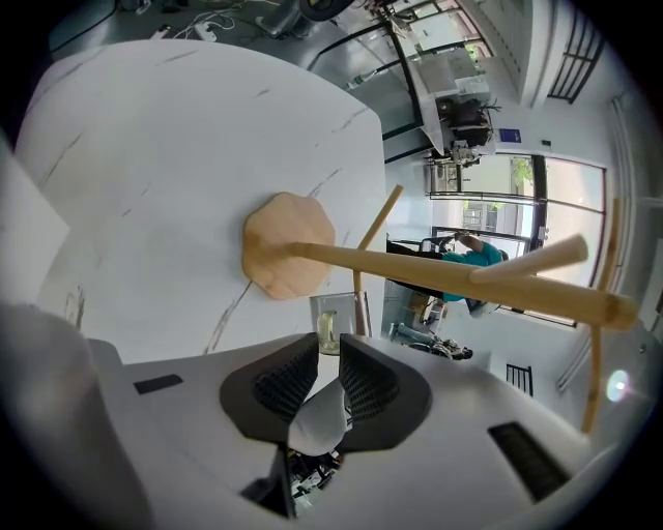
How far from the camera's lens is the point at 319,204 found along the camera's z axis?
247 mm

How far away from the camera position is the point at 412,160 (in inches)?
95.04

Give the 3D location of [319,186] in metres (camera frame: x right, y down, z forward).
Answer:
(-0.015, -0.125, 0.254)

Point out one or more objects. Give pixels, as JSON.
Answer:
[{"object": "cup", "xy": [337, 321]}]

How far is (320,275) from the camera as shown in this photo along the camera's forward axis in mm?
271

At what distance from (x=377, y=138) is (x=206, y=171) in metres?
0.405

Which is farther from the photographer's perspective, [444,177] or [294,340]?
[444,177]

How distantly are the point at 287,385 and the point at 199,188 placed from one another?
210 millimetres

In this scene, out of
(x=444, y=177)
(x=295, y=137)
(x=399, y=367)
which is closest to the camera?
(x=399, y=367)

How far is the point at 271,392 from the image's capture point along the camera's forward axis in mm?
62

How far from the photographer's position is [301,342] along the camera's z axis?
0.307 ft

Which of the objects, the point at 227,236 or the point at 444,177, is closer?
the point at 227,236

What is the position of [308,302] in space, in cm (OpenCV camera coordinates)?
(-3.6, 7.8, 27.5)

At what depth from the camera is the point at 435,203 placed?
325.6cm

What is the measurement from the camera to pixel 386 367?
0.208 feet

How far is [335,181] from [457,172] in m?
4.084

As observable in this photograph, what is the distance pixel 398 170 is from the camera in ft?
6.871

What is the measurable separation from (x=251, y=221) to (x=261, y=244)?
0.109 ft
